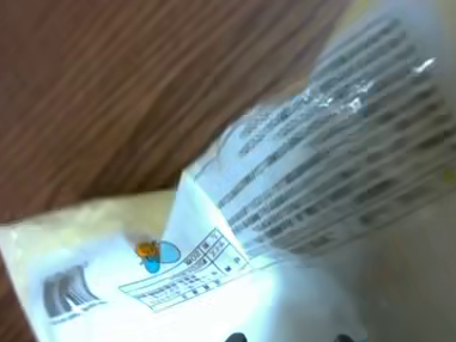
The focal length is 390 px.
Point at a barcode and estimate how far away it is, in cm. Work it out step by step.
Pixel: (68, 294)
Edge pixels: (60, 273), (73, 307)
Apparent size = sqrt((73 - 60)^2 + (307 - 273)^2) = 36 px
Real size: about 1.3 cm
Distance = focal length * real size / apparent size = 390 * 1.3 / 36 = 14.1 cm
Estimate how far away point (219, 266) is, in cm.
13.4
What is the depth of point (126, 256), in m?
0.13
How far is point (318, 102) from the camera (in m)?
0.12
